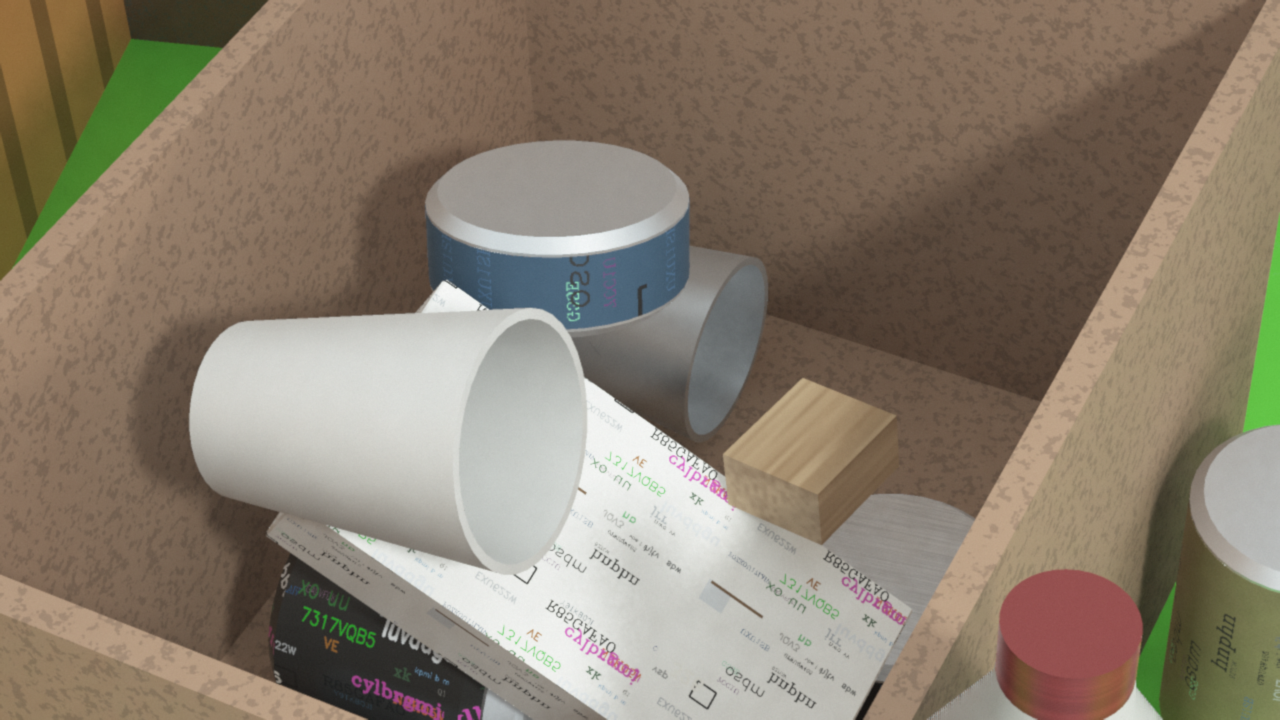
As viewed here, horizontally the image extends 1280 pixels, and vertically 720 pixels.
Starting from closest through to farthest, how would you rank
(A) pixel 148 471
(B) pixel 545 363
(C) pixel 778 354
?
1. (B) pixel 545 363
2. (A) pixel 148 471
3. (C) pixel 778 354

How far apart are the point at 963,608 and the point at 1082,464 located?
9.1 centimetres

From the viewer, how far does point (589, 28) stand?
41.50 inches

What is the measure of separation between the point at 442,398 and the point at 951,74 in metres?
0.29

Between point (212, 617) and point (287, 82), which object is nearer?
point (287, 82)

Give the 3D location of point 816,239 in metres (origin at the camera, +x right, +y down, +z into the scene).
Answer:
(0.067, -0.046, 1.072)

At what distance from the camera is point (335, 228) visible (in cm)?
97.6

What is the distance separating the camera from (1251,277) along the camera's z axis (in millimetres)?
960

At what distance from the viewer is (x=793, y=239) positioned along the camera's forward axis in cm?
107.7

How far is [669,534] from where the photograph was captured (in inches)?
34.70

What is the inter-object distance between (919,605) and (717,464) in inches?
4.95

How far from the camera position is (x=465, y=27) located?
102.1cm

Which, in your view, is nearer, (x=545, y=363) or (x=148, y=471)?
(x=545, y=363)

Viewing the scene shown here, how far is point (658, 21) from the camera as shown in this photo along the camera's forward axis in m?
1.03

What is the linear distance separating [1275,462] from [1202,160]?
11.6 cm

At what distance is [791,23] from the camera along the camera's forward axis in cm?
100.6

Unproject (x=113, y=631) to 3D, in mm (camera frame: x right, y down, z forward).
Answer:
(-134, 69, 723)

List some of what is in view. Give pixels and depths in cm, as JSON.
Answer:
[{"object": "cup", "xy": [395, 428], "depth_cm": 77.3}, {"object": "can", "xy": [562, 233], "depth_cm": 87.8}]
